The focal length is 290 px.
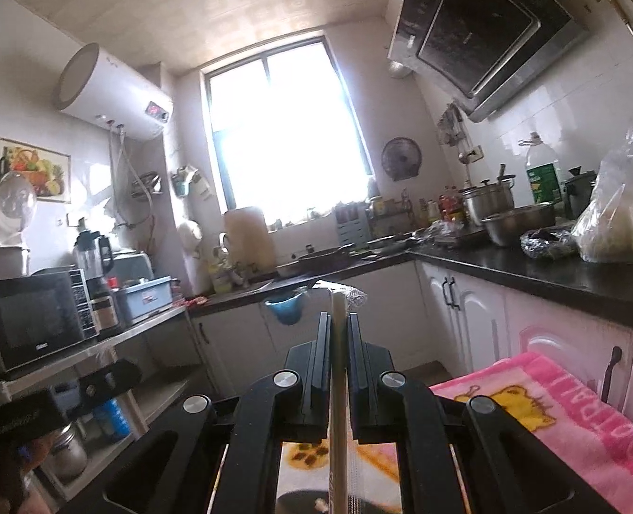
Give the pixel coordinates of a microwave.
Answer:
[35,319]

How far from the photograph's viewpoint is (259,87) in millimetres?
2083

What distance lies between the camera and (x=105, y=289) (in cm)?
95.1

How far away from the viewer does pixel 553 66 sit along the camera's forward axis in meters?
0.572

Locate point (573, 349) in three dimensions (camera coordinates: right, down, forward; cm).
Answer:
(43.0, 16.2, 32.4)

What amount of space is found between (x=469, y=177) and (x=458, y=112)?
0.411 meters

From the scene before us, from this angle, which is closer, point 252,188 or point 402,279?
point 402,279

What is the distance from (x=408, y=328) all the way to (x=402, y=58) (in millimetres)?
1401

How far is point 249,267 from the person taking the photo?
195.6 centimetres

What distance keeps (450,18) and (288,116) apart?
152.0 centimetres

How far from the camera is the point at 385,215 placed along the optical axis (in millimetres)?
1854

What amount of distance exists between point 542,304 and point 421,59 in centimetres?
124.0

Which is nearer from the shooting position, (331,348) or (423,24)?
(331,348)

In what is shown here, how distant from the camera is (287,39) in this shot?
76.87 inches

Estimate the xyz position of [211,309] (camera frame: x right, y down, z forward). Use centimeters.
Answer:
(-57.5, 28.9, 149.3)

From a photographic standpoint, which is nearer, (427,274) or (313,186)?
(427,274)

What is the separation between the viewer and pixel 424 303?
1387 millimetres

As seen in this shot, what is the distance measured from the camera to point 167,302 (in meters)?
1.400
